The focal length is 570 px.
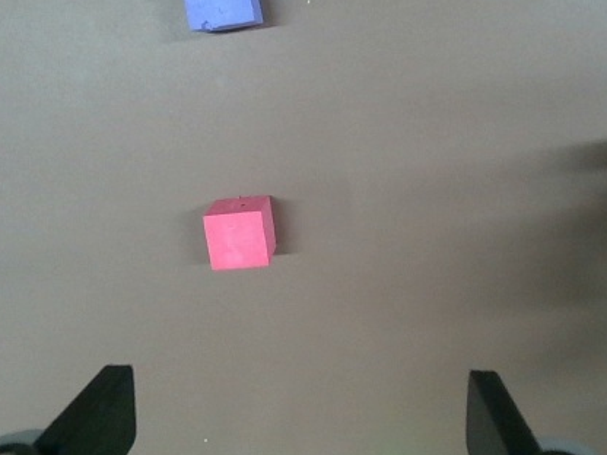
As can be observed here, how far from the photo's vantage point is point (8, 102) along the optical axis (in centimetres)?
60.9

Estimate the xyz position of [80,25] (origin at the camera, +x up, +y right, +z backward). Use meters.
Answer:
(0.207, -0.228, -0.578)

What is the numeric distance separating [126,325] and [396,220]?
1.108 feet

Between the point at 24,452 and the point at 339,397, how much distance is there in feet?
2.000

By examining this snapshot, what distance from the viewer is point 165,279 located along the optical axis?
0.660 m

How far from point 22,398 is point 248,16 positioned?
541mm

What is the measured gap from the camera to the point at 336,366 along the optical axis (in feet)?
2.234

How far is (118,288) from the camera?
2.190 feet

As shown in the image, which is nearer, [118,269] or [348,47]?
[348,47]

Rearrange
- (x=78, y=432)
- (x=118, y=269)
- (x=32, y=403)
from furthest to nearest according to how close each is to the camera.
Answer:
(x=32, y=403) → (x=118, y=269) → (x=78, y=432)

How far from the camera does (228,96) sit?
59.0 cm

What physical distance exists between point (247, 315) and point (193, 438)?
0.601 ft

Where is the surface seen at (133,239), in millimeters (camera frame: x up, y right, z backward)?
(-13, -190, -648)

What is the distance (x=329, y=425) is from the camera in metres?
0.707

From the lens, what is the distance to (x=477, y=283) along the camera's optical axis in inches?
25.04

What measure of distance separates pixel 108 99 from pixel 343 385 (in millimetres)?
420

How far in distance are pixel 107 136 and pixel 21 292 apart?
0.218m

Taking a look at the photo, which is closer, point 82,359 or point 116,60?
point 116,60

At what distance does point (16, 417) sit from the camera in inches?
28.85

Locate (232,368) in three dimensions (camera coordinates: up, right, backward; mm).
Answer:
(-166, -83, -691)

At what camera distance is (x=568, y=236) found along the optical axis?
0.611 m

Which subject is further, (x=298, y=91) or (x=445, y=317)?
(x=445, y=317)

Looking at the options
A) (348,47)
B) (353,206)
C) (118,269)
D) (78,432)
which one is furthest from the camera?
(118,269)
